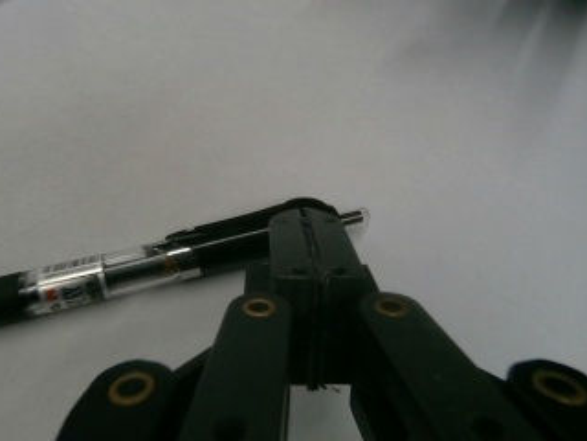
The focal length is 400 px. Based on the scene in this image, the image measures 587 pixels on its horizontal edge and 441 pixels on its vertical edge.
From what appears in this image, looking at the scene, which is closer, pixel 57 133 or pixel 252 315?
pixel 252 315

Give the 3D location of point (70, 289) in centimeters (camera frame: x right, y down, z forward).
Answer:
(-5.6, 1.7, 9.5)

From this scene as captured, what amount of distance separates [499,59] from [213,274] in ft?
0.54

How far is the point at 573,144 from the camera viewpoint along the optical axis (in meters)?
0.17

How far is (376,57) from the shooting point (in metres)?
0.17

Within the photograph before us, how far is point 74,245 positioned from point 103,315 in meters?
0.02

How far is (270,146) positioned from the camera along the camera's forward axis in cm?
13.9

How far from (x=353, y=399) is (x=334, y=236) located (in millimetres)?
33

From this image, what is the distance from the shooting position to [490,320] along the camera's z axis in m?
0.12

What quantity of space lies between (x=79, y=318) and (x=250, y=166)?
2.71 inches

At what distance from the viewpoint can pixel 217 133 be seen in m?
0.14

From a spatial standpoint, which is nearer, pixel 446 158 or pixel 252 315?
pixel 252 315

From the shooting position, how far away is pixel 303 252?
0.274 ft

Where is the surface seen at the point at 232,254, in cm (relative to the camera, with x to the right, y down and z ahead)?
(-1.7, 0.9, 11.0)

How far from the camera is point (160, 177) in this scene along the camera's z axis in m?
0.12

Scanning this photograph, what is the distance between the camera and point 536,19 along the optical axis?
210 millimetres

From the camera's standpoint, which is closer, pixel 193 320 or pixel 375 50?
pixel 193 320

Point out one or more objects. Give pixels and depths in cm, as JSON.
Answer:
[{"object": "black pen", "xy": [120, 272], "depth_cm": 10.0}]
